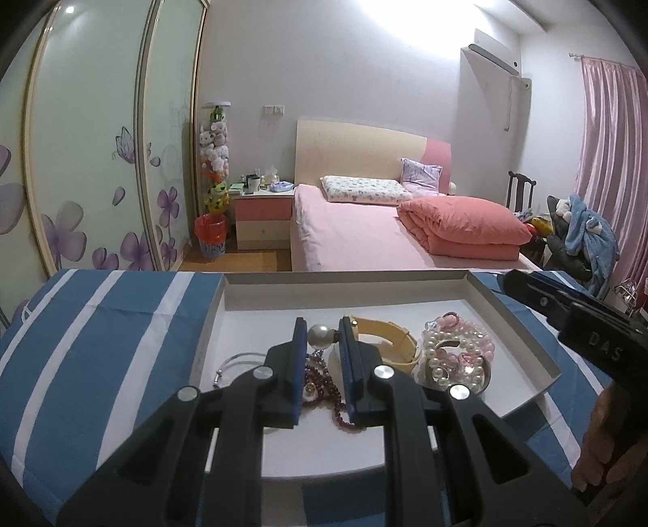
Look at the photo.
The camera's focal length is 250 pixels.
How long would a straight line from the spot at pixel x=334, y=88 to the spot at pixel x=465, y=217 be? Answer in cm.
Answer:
It comes to 152.9cm.
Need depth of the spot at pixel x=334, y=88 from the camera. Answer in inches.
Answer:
67.4in or so.
